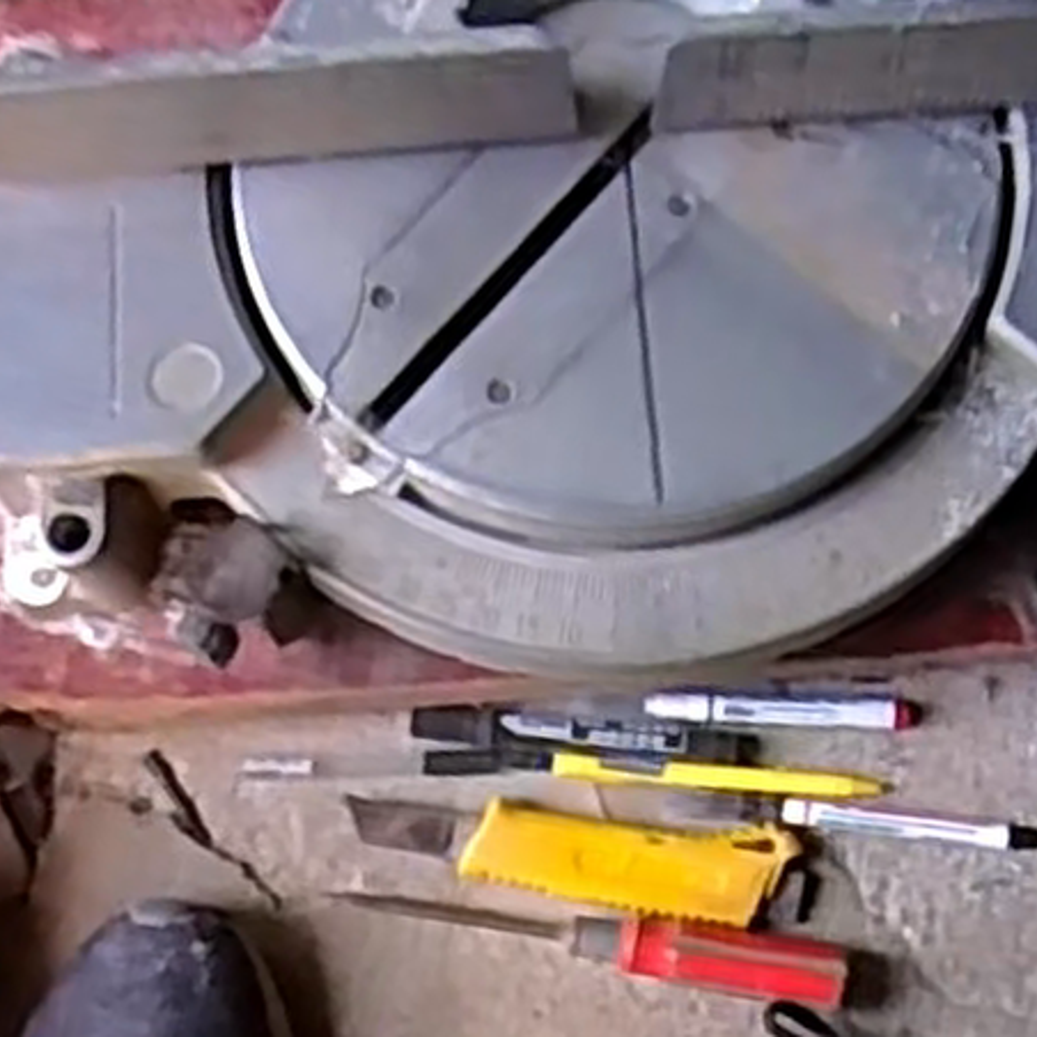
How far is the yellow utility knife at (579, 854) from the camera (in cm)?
67.3
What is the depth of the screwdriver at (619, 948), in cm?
66.6
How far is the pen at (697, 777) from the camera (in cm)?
68.6
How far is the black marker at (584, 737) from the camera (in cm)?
68.5
